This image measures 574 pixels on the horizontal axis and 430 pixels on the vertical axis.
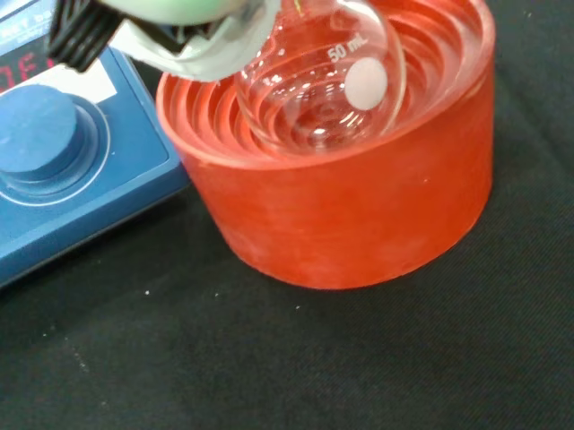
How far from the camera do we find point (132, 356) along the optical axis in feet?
0.525

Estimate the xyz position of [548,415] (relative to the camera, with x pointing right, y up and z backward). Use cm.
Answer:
(5.8, -4.5, -12.4)

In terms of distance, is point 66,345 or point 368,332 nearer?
point 368,332

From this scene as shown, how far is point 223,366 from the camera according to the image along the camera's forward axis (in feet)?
0.495

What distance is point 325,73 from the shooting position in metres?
0.148

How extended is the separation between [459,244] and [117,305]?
0.348ft

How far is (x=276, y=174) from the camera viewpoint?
0.125m

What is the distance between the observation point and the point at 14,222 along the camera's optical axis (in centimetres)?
17.2

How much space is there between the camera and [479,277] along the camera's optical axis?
0.492ft

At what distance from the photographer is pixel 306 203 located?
132 millimetres

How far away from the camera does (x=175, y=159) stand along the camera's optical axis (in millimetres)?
175

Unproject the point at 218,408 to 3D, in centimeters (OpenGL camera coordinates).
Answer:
(-1.9, -5.0, -14.4)

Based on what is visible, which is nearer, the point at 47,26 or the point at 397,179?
the point at 397,179

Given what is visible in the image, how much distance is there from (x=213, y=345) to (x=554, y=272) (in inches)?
3.73

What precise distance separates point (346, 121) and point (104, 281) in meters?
0.096

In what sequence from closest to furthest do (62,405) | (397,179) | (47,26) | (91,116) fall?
(397,179)
(62,405)
(91,116)
(47,26)

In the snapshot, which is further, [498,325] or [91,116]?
[91,116]

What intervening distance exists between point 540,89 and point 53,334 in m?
0.180

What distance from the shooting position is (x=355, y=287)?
0.512 feet

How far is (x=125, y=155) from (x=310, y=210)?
2.94 inches

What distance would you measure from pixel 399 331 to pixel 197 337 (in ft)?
0.189

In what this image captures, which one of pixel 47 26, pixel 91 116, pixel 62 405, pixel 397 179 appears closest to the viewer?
pixel 397 179

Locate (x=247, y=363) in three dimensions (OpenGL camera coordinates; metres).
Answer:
(-0.012, -0.040, -0.150)
